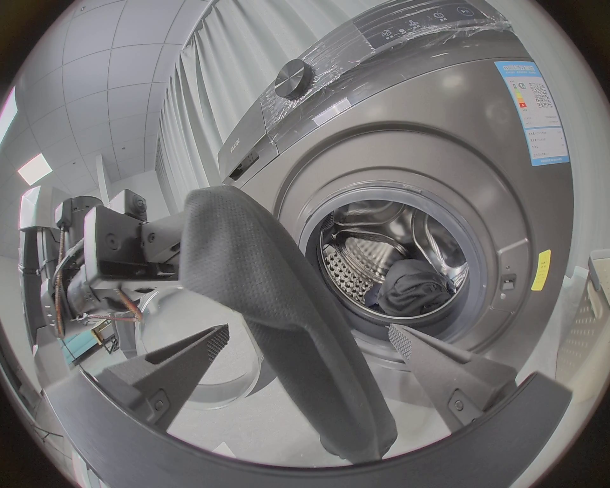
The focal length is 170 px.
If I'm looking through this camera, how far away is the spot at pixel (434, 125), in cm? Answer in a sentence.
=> From where the picture was taken, the spot at pixel (434, 125) is about 11.9 cm away.
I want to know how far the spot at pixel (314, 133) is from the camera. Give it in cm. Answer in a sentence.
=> Relative to the camera, the spot at pixel (314, 133) sits at a depth of 20.0 cm.
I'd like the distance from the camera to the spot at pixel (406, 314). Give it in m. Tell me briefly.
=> The spot at pixel (406, 314) sits 0.320 m from the camera.
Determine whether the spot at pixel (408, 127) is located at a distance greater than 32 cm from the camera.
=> No.
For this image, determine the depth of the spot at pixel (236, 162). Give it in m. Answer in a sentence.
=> The spot at pixel (236, 162) lies at roughly 0.313 m from the camera.
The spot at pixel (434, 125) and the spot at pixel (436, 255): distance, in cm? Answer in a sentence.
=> The spot at pixel (434, 125) and the spot at pixel (436, 255) sit about 41.6 cm from each other.
